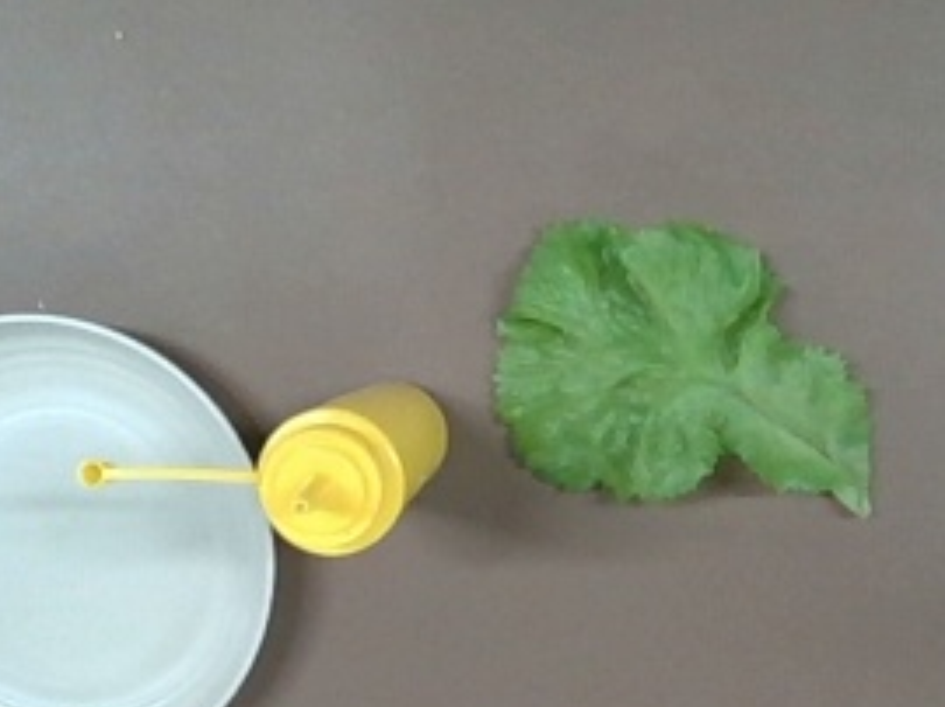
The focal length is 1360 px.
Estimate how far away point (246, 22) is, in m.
0.55
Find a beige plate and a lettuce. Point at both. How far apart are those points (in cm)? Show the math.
Beige plate: at (47, 547), depth ≈ 58.0 cm
Lettuce: at (673, 365), depth ≈ 54.6 cm
Difference in the image plane ≈ 27.5 cm
Depth difference = 58.0 − 54.6 = 3.4 cm
Distance = √(difference in the image plane² + depth difference²) = √(27.5² + 3.4²) = 27.7 cm
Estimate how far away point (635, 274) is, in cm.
53.5
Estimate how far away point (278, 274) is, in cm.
56.2
